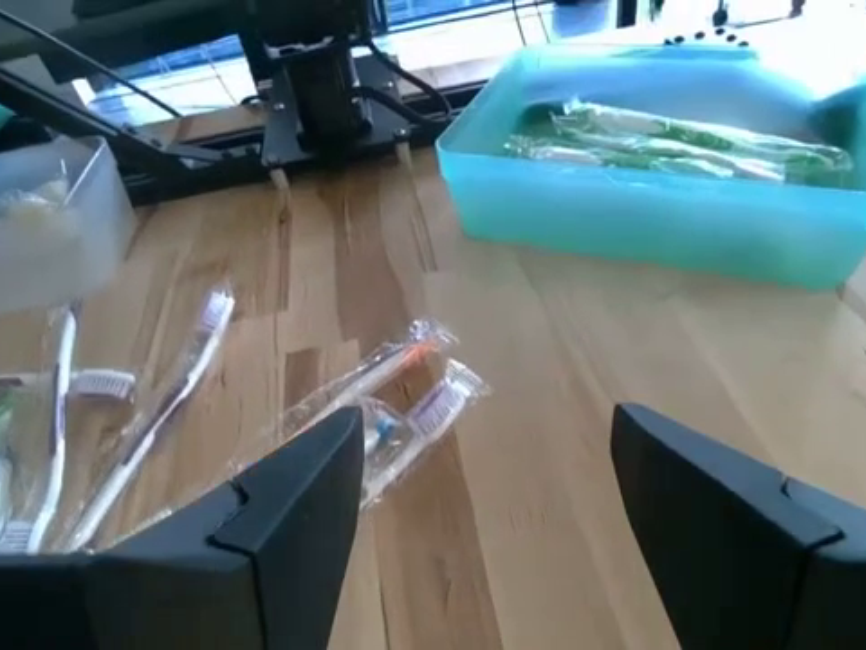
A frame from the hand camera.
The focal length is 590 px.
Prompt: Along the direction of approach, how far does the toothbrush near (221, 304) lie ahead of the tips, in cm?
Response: Around 24.9 centimeters.

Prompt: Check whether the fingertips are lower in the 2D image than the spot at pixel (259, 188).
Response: Yes.

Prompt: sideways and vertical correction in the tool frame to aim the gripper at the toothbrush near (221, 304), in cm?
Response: Left: 15.0 centimeters / down: 6.1 centimeters.

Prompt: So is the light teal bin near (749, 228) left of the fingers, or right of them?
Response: Right.

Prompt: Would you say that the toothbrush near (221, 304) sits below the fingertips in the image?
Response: No.

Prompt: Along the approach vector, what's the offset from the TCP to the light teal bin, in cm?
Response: Around 21.7 centimeters.

